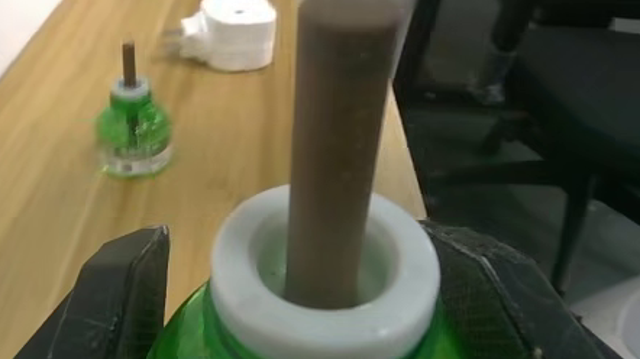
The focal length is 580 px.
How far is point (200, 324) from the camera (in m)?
0.073
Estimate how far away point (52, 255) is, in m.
0.295
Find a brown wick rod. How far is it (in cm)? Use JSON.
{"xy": [345, 136], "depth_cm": 5.7}
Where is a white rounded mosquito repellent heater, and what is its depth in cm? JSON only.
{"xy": [232, 29], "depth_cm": 42.5}
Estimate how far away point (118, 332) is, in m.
0.066
